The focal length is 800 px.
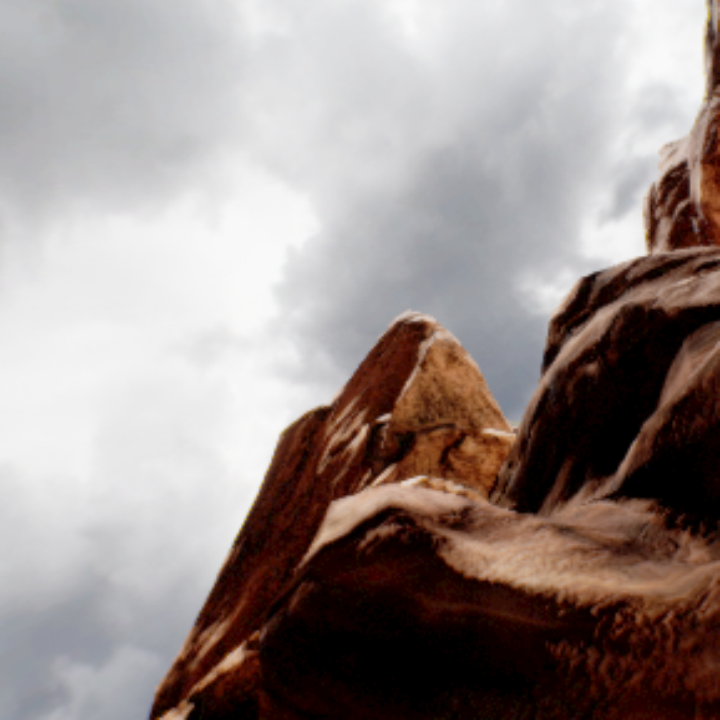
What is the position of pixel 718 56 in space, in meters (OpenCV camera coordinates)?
(14.62, -12.45, 29.54)

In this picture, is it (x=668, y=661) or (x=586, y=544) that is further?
(x=586, y=544)

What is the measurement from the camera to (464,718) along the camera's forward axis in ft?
15.7

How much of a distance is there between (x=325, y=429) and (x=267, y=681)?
22.1 metres

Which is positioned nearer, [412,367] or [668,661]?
[668,661]

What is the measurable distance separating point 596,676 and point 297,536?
21819 mm

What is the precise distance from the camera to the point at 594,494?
7.92 metres

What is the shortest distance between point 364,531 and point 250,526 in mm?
22753

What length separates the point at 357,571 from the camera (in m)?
6.03

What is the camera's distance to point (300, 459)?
2843cm

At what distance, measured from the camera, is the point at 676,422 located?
20.8 ft

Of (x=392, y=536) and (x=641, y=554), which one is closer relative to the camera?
(x=641, y=554)

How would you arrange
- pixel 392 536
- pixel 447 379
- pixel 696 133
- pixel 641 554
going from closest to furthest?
pixel 641 554
pixel 392 536
pixel 447 379
pixel 696 133

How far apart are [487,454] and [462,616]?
52.7 ft

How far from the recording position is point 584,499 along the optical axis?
8.02m

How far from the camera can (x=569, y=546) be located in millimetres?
5661

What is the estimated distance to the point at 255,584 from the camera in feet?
85.6

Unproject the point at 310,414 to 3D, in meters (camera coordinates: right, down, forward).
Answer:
(-1.52, 1.81, 29.29)

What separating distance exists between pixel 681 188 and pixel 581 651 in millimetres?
34050

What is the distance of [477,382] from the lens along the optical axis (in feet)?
80.2

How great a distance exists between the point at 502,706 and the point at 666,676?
1.07 m

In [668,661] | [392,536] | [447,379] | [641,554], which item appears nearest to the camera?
[668,661]

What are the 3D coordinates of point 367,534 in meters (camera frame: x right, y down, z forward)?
(0.11, 1.31, 6.36)
